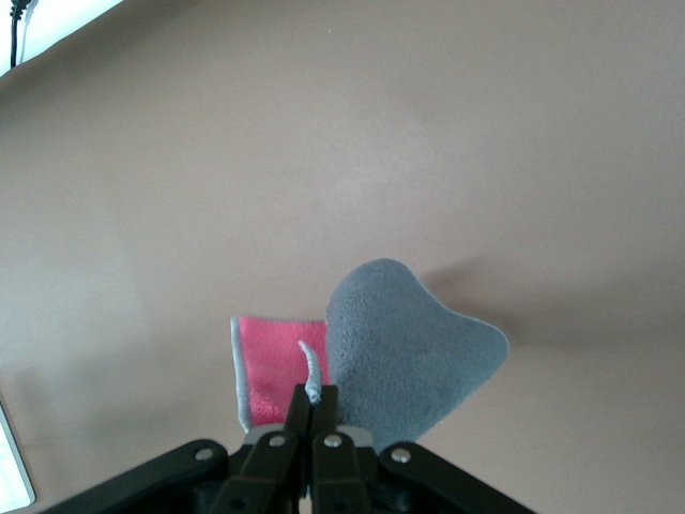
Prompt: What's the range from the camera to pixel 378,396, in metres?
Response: 0.170 m.

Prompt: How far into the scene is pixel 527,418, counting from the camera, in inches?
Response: 18.3 in.

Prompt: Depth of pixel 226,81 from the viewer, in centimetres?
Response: 52.8 cm.

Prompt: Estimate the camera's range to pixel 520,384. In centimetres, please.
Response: 46.4 cm.

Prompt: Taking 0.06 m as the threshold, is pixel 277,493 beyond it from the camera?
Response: Yes.

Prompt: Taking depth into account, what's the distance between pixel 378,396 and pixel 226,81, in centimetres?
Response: 48.5 cm.

